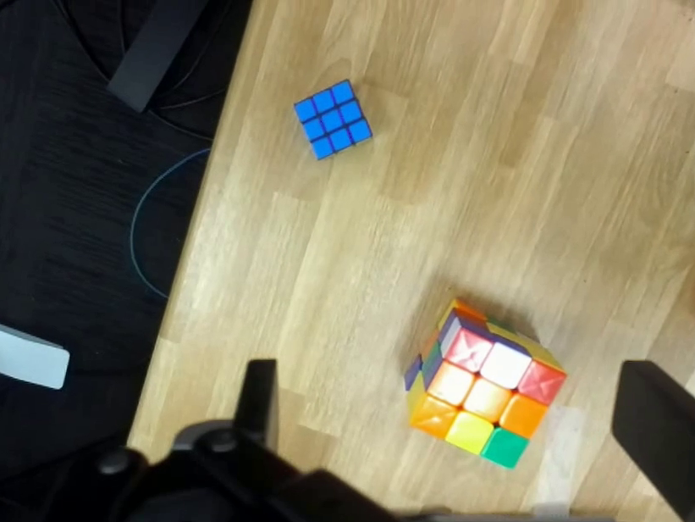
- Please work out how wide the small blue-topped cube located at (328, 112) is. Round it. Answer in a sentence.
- The true width of the small blue-topped cube located at (328, 112) is 3 centimeters.
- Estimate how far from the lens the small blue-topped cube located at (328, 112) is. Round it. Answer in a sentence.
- The camera is separated from the small blue-topped cube located at (328, 112) by 29 centimeters.
